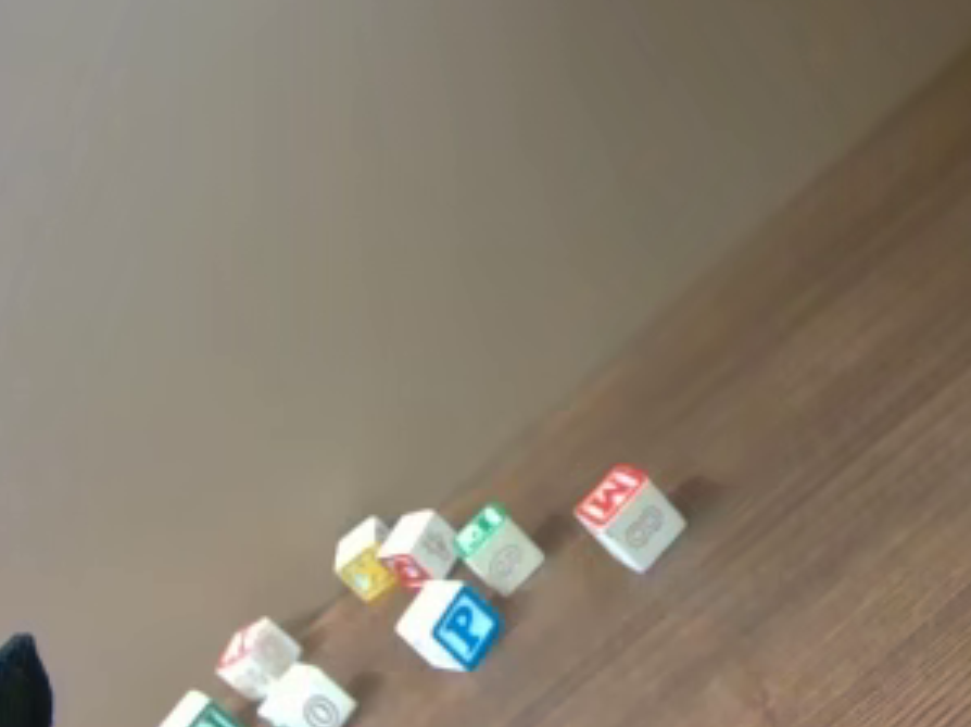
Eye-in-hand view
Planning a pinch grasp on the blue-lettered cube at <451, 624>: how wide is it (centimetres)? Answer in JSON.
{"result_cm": 4.3}

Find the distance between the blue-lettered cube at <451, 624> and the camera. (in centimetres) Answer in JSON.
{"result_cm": 48.9}

